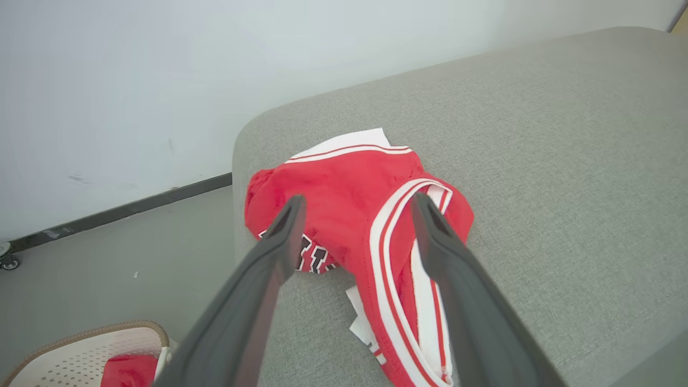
I'd like the distance from the camera to the surface at (170, 235). Roughly is fine. Say it as you would aloud.
Seventy centimetres
Is the distance from the camera to the surface at (448, 47) smaller than the distance from the camera to the surface at (565, 70)? Write 1 for yes and 0 for no.
0
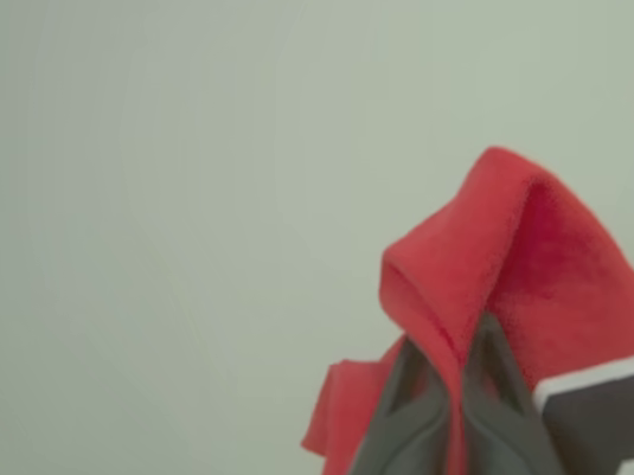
I'd like the distance from the camera to the surface at (596, 143). Roughly is fine. Say it as you would aloud.
Sixty-eight centimetres
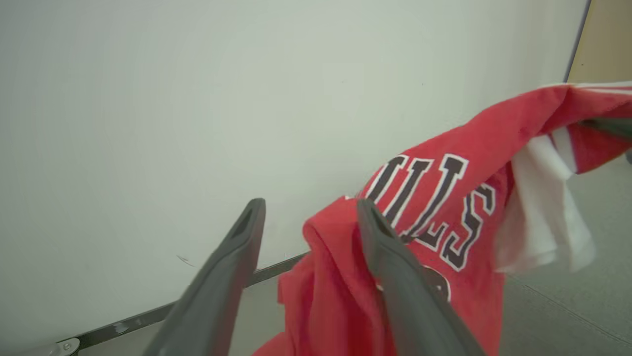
I'd like the distance from the camera to the surface at (117, 28). Roughly is fine. Say it as you would aloud.
Forty-four centimetres
